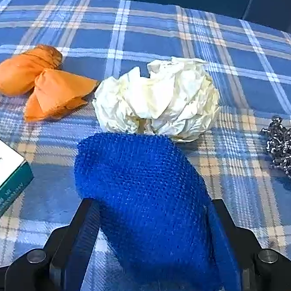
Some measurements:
Edge to edge, how wide is the blue knitted cloth at (148, 203)? A rough figure will do. Don't use digits. -> fifty-two millimetres
